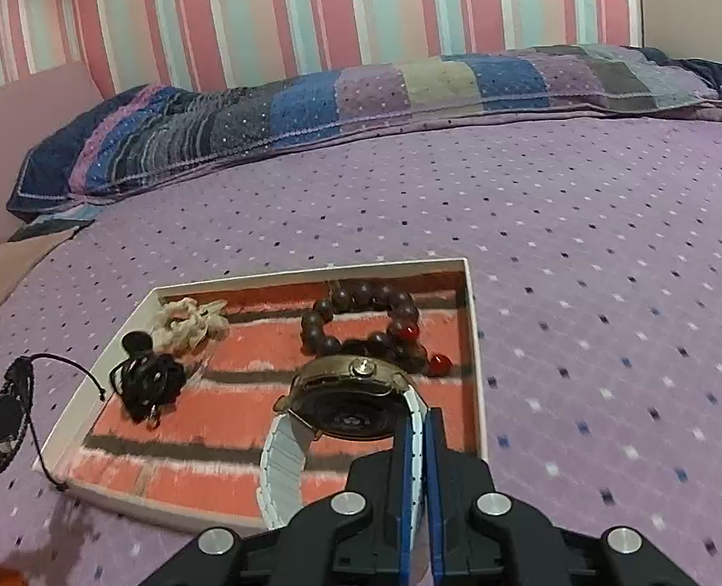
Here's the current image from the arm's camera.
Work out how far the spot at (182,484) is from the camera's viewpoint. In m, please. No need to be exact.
0.25 m
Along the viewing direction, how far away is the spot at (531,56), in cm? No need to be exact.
95 cm
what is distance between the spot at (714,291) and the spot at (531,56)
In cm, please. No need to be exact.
93 cm
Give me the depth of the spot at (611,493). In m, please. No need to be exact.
0.19 m
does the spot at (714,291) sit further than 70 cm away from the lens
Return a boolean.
False
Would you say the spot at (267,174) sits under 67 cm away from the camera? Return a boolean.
False
